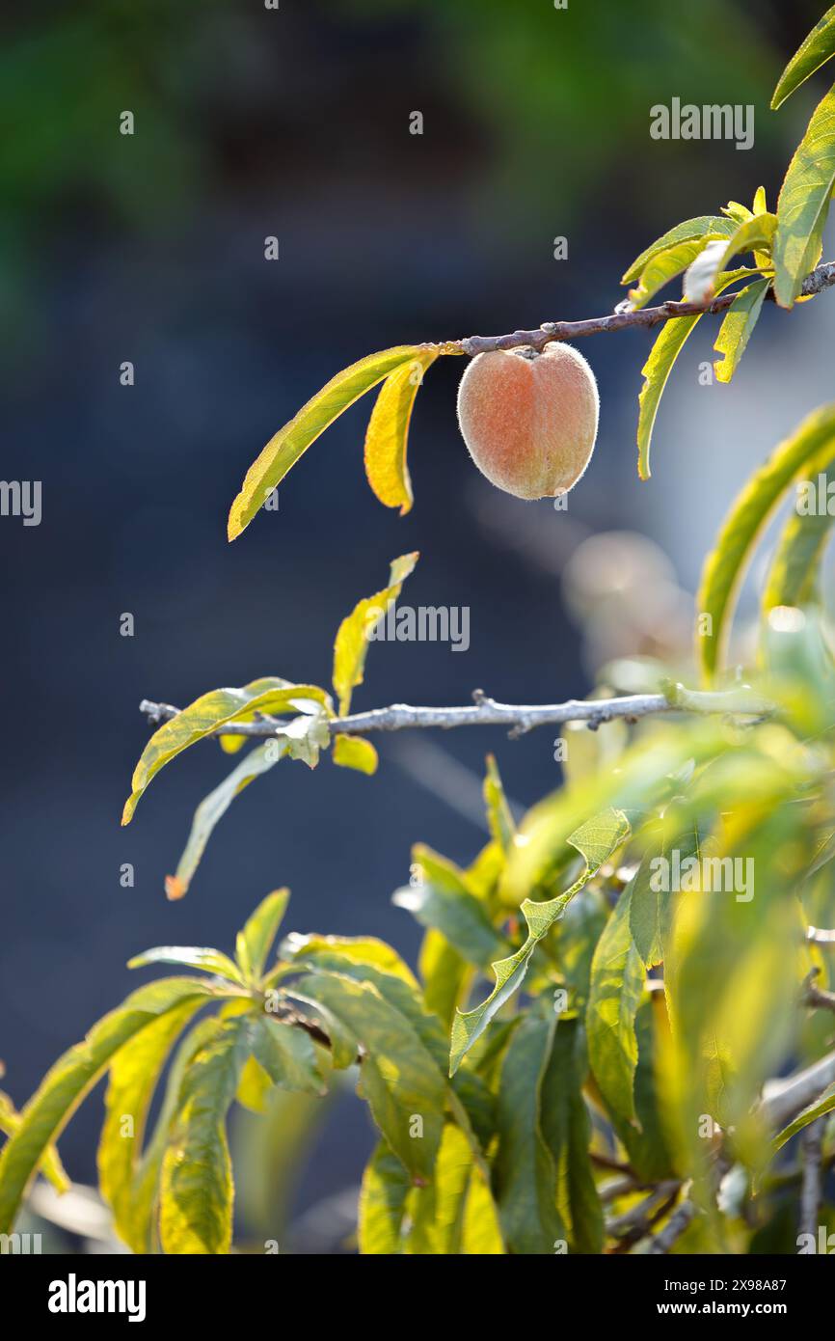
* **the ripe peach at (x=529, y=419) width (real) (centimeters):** 5.1
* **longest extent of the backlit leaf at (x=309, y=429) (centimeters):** 8.9
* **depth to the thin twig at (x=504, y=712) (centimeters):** 78.3
